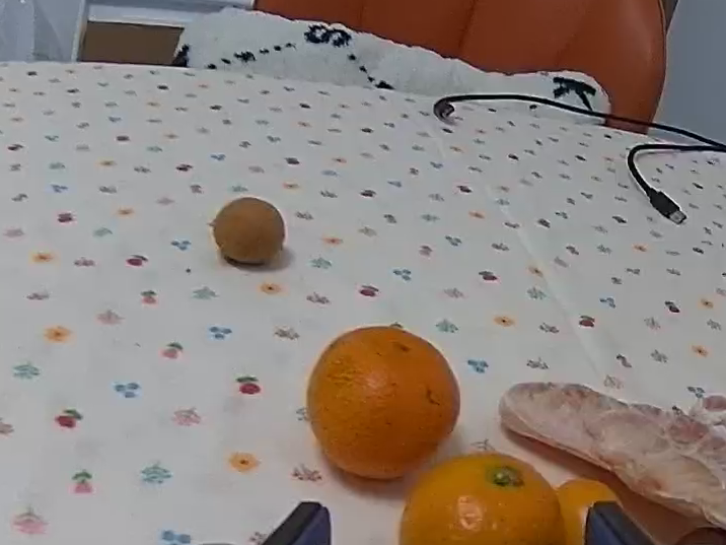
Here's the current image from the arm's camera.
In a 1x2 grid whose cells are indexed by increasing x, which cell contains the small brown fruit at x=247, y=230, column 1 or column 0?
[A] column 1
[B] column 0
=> B
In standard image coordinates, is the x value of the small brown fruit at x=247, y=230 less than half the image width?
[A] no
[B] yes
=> B
